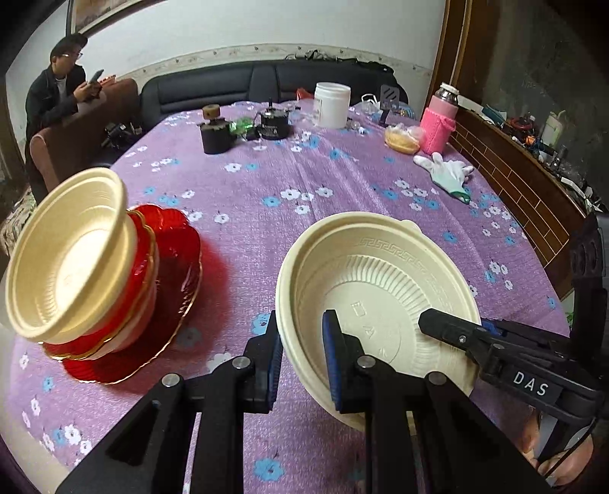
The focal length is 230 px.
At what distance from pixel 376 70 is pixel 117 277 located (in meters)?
1.769

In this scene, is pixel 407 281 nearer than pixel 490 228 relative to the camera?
Yes

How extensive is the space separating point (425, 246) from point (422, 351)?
83 millimetres

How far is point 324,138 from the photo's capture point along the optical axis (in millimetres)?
407

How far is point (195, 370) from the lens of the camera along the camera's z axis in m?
0.167

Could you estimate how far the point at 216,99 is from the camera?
3.830ft

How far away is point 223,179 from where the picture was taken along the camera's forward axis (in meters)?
0.340

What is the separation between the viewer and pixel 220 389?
6.4 cm

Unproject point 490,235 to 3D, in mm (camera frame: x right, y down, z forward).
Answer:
(329, -37, 314)

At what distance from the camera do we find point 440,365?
0.135m

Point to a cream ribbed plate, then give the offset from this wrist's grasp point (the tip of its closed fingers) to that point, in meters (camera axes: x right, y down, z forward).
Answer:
(380, 274), offset (0.062, -0.020, 0.051)

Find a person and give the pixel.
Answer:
(61, 95)

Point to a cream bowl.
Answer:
(68, 258)

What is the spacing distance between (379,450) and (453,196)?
450 millimetres

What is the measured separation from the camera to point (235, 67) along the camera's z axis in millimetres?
1088

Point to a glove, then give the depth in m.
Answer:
(449,175), 0.380 m

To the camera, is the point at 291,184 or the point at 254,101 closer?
the point at 291,184

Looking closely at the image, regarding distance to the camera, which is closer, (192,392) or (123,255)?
(192,392)

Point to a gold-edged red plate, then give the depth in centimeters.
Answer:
(175,266), 21.1 centimeters

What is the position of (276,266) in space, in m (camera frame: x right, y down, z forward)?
(-0.028, 0.011, 0.246)

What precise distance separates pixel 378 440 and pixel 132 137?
1.676 m

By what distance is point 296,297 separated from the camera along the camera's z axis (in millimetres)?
126

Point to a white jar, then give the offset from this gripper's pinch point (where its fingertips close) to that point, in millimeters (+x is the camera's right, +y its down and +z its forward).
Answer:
(332,105), offset (65, -377, 318)
